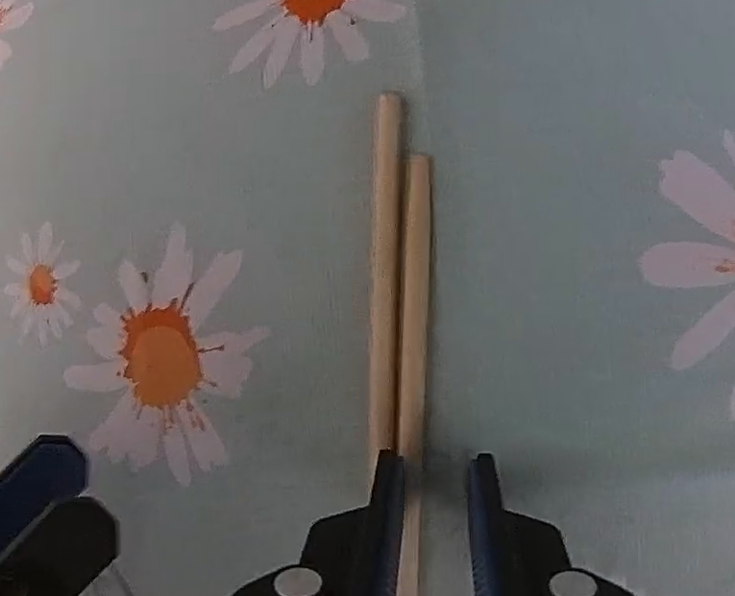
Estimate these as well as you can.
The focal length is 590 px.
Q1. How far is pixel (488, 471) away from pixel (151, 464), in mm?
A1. 95 millimeters

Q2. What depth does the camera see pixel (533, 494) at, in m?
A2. 0.123 meters

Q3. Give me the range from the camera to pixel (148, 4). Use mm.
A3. 156 millimeters

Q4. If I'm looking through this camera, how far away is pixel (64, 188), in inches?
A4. 6.4 inches

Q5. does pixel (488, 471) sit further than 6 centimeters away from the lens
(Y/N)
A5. Y

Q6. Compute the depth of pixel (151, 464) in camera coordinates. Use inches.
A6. 6.0 inches

